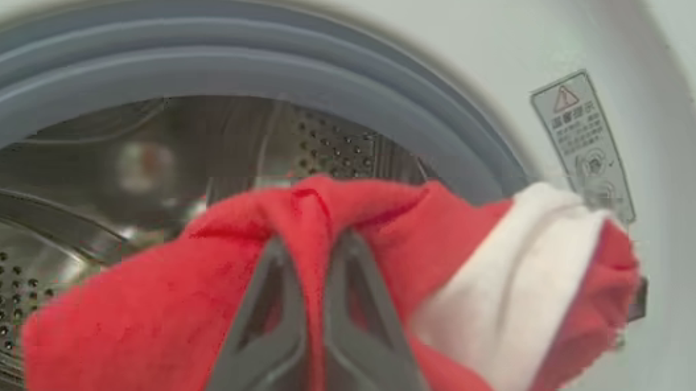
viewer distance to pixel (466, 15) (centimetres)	24.3
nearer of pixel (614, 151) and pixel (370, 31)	pixel (370, 31)
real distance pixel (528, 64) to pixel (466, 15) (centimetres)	3.5
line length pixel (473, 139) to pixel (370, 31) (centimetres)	6.1
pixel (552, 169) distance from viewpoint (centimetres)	28.2
